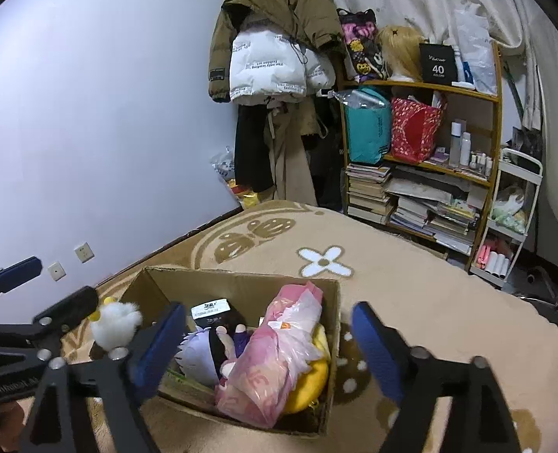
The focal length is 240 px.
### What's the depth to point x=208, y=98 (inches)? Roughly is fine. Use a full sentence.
Along the camera's viewing axis, point x=208, y=98 is 43 inches out.

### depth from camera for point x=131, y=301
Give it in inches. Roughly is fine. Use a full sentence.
Point x=131, y=301 lies at roughly 9 inches from the camera.

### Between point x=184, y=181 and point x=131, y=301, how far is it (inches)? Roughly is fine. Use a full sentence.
From point x=131, y=301 to point x=184, y=181 it is 41 inches.

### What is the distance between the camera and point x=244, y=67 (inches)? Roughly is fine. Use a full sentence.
Along the camera's viewing axis, point x=244, y=67 is 28 inches out.

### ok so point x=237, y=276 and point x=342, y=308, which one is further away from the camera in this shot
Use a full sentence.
Of point x=237, y=276 and point x=342, y=308, the one with the larger depth is point x=342, y=308.

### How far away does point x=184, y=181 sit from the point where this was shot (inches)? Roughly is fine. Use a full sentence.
From where the picture was taken, point x=184, y=181 is about 46 inches away.

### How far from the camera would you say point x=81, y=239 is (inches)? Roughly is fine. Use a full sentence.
The picture puts point x=81, y=239 at a depth of 35 inches.

